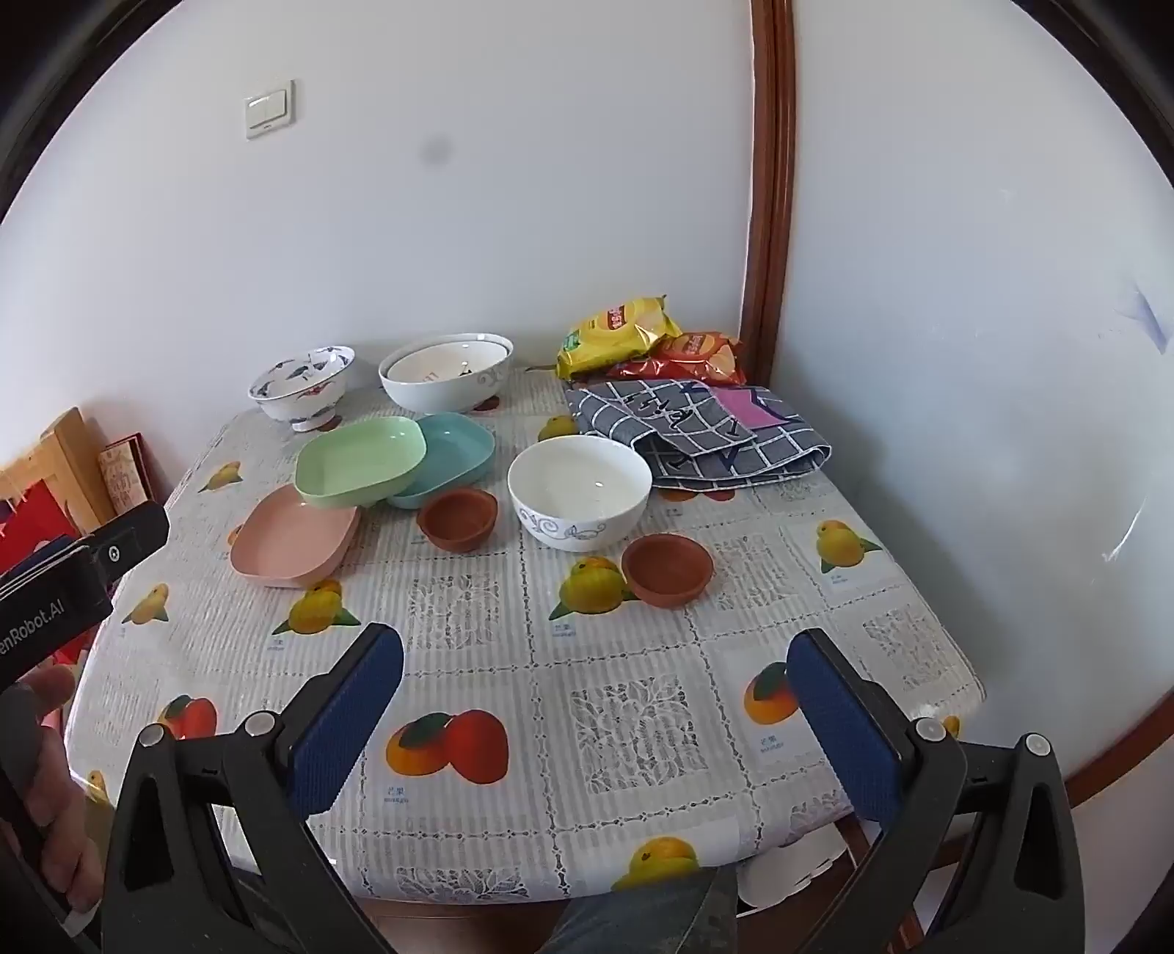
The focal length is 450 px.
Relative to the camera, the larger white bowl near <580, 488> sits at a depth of 42.9cm.
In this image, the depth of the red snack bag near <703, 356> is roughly 59.8cm.
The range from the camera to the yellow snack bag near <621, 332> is 60.0cm.
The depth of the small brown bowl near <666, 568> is 36.3cm.
